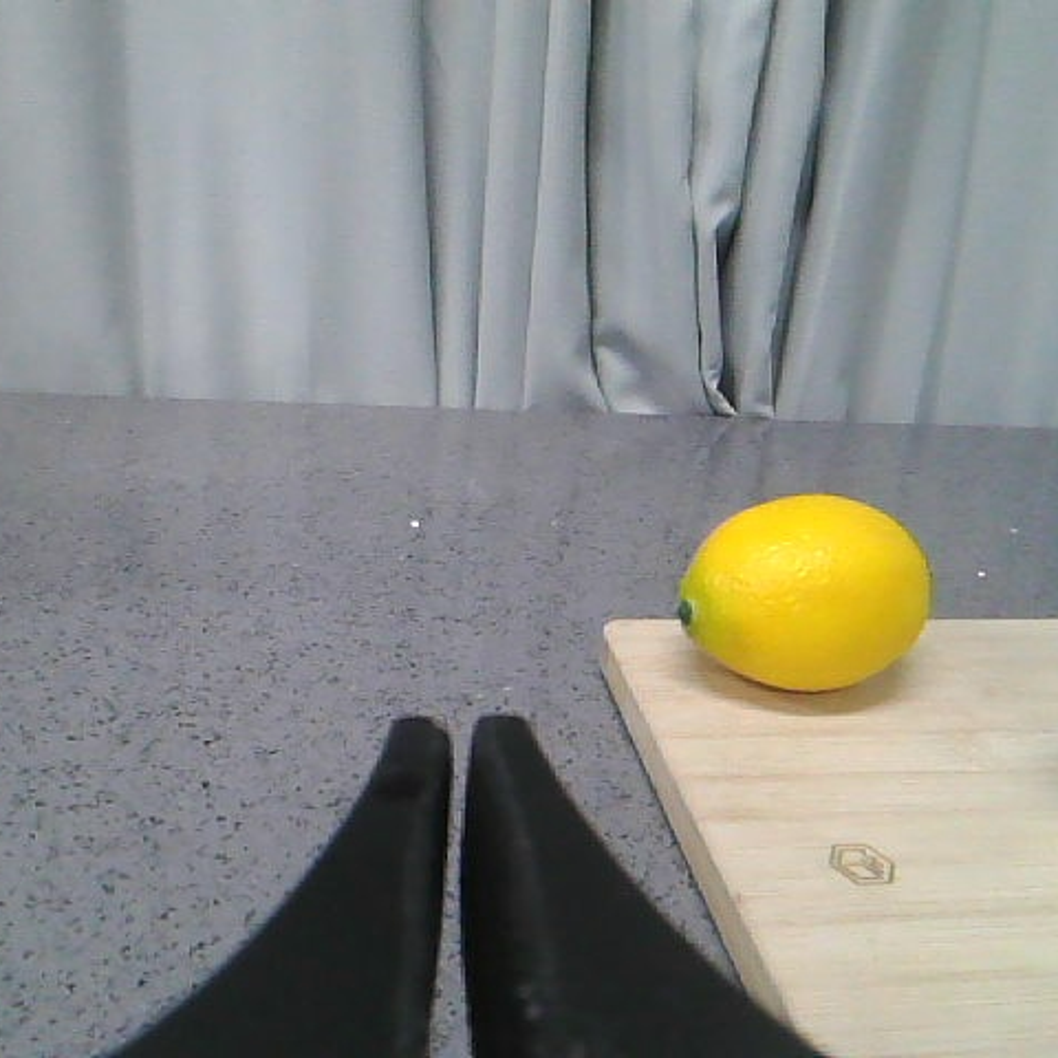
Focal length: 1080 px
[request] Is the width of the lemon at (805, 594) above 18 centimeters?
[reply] no
